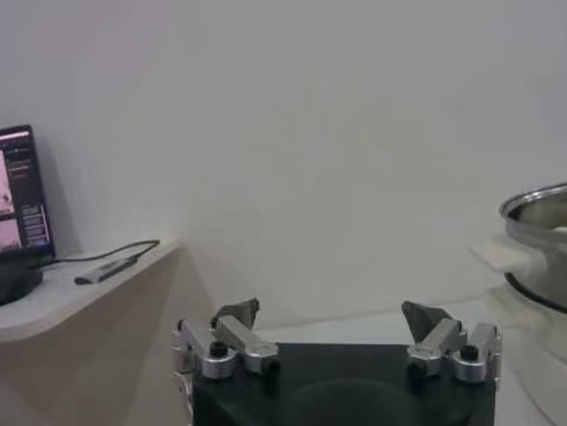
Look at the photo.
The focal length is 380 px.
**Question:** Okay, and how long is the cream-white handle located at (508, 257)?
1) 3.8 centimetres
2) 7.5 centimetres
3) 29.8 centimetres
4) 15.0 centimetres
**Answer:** 2

